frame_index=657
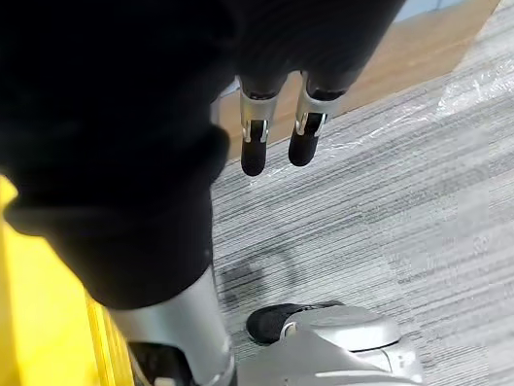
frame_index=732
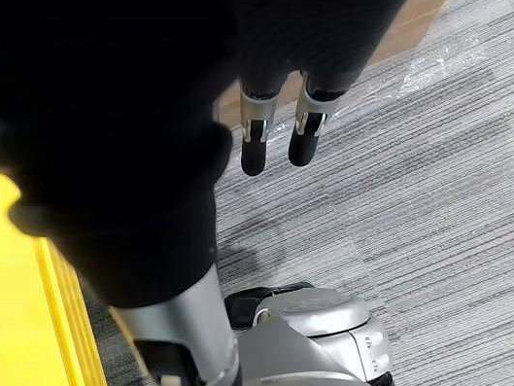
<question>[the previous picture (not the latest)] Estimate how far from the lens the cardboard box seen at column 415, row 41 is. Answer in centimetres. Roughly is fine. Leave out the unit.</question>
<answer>56</answer>
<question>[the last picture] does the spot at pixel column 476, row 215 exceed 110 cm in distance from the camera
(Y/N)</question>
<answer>N</answer>
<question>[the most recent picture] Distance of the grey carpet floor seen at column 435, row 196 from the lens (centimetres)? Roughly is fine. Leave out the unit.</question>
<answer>60</answer>
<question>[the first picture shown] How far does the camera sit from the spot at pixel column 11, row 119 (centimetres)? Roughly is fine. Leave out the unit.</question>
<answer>4</answer>
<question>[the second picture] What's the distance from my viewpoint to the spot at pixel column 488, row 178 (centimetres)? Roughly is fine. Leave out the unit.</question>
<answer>60</answer>
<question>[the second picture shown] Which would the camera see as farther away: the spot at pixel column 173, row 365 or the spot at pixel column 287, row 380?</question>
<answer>spot at pixel column 287, row 380</answer>
